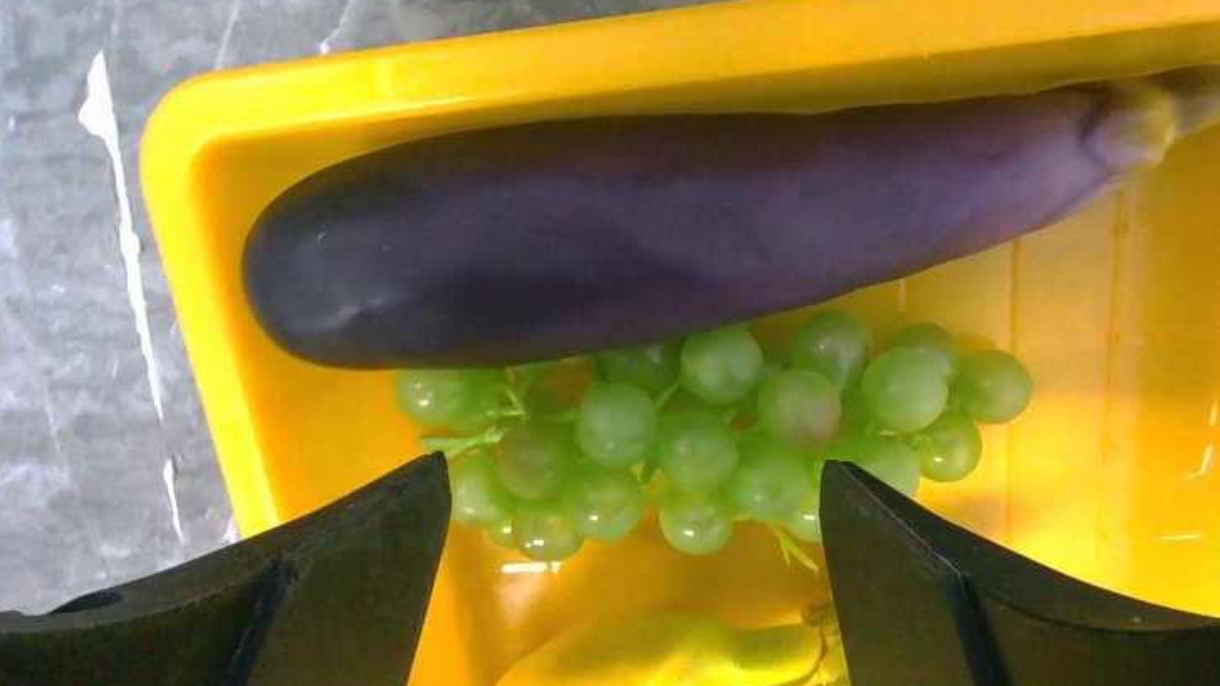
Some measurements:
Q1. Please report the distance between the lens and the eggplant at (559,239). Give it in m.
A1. 0.130 m

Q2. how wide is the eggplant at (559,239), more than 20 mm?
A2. yep

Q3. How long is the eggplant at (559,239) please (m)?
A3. 0.170 m

